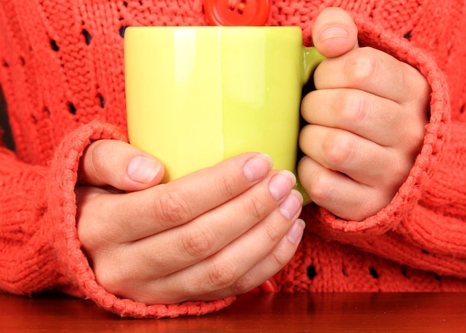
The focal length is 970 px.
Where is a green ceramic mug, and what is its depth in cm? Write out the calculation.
Location: (215, 92)
Opposite edges: (126, 97), (301, 88)
Apparent size = √((301 - 126)² + (97 - 88)²) = 175 px
Real size ≈ 8.5 cm
Distance = focal length × real size / apparent size = 970 × 8.5 / 175 = 47.1 cm
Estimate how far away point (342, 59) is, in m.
0.492
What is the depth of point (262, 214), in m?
0.482
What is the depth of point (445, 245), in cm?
58.9
